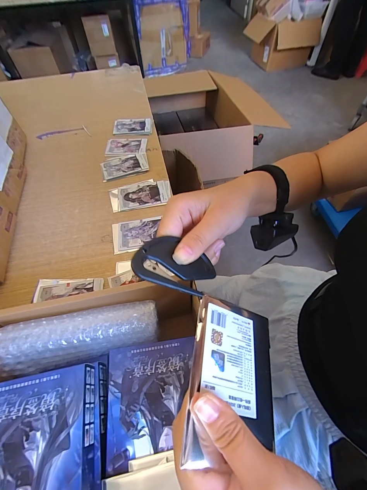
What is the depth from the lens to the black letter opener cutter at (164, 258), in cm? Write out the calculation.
Opposite edges: (136, 251), (216, 275)
Physical size across the line of sight ≈ 6.4 cm
Apparent size = sqrt((216 - 136)^2 + (275 - 251)^2) = 84 px
Focal length ≈ 230 px
Distance = focal length * physical size / apparent size = 230 * 6.4 / 84 = 17.5 cm
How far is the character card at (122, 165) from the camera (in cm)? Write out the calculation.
Opposite edges: (101, 171), (147, 160)
Physical size across the line of sight ≈ 11.1 cm
Apparent size = sqrt((147 - 101)^2 + (171 - 160)^2) = 47 px
Distance = focal length * physical size / apparent size = 230 * 11.1 / 47 = 54.3 cm
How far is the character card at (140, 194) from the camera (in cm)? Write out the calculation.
Opposite edges: (110, 199), (171, 189)
Physical size across the line of sight ≈ 13.1 cm
Apparent size = sqrt((171 - 110)^2 + (199 - 189)^2) = 62 px
Distance = focal length * physical size / apparent size = 230 * 13.1 / 62 = 48.6 cm
